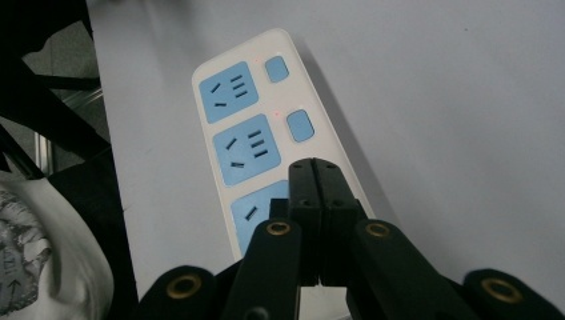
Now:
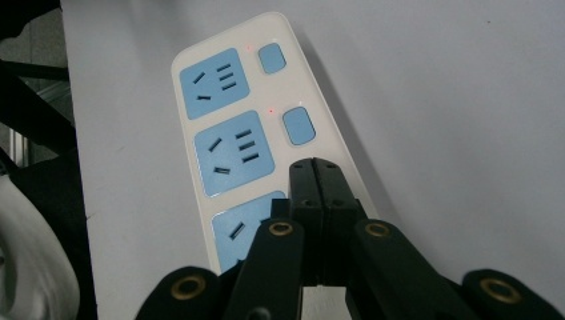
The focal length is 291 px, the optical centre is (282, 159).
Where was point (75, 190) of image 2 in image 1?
[105, 190]
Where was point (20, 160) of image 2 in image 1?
[45, 167]
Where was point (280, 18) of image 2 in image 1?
[283, 34]
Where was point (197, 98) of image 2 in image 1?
[215, 104]
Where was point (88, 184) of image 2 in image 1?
[123, 182]
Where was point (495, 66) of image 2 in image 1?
[470, 68]
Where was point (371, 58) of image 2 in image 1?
[363, 64]
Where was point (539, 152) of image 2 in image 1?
[506, 142]
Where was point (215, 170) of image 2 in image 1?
[231, 164]
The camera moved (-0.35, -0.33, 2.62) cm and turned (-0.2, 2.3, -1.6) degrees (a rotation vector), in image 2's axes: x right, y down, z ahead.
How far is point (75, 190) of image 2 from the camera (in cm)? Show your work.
In image 1: (105, 190)
Lens distortion: small
Without the rotation = (105, 190) rotated by (0.2, -2.3, 1.6) degrees = (88, 185)
Disparity in x = 88 − 75 = 13 px
Pixels from centre = 88 − 282 = -194 px
Depth = (focal length × move right − pixels from centre × move ahead) ÷ disparity = (291 × (-0.35) − (-194) × 2.62) ÷ 13 = (-101.85 − (-508.28)) ÷ 13 = 406.43 ÷ 13 = 31.3 cm
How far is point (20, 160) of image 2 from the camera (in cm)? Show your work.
In image 1: (45, 167)
Lens distortion: small
Without the rotation = (45, 167) rotated by (0.2, -2.3, 1.6) degrees = (25, 159)
Disparity in x = 25 − 20 = 5 px, too small to triangulate
Depth by eye ≈ 115.2 cm
